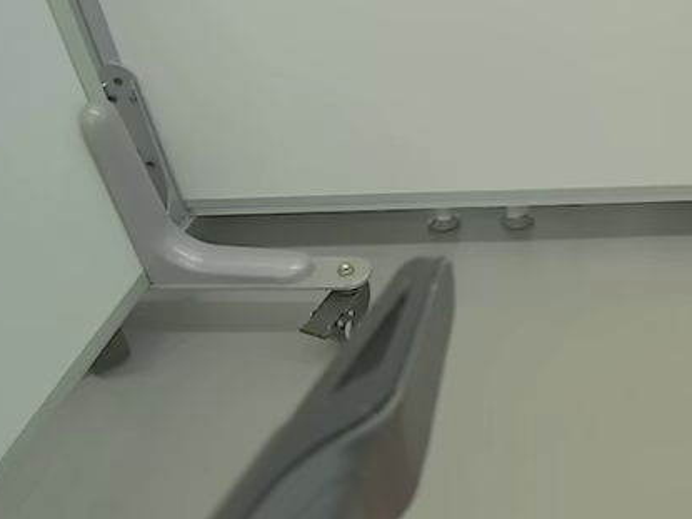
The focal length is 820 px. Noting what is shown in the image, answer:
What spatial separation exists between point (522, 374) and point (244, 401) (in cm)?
26.1

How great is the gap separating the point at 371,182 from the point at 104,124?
0.855 ft

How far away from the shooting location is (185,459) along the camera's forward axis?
30.70 inches

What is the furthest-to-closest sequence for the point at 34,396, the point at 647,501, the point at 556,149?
the point at 556,149
the point at 34,396
the point at 647,501

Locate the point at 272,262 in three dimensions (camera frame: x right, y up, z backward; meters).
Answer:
(-0.067, -0.002, -0.837)

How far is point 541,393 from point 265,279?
285 mm

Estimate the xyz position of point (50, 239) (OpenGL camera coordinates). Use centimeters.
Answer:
(-22.9, 1.7, -74.3)

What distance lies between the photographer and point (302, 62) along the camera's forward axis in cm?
83.4

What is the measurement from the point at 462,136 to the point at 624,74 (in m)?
0.178

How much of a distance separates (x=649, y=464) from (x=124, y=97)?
61.9 centimetres

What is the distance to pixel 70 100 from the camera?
29.90 inches

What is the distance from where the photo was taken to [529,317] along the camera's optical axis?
822 mm

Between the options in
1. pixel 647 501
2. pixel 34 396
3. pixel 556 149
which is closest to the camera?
pixel 647 501

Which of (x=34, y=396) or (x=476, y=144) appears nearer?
(x=34, y=396)

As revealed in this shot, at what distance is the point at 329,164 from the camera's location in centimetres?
90.0

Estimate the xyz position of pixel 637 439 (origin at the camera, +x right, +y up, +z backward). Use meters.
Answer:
(0.245, -0.157, -0.670)

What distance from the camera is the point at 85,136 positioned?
2.536ft

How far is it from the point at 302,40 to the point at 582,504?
50.2cm

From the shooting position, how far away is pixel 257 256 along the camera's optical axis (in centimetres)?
84.2

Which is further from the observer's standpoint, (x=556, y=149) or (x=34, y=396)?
(x=556, y=149)

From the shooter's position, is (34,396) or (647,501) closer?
(647,501)

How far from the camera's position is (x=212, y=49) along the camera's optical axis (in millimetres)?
848

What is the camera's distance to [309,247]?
3.246ft
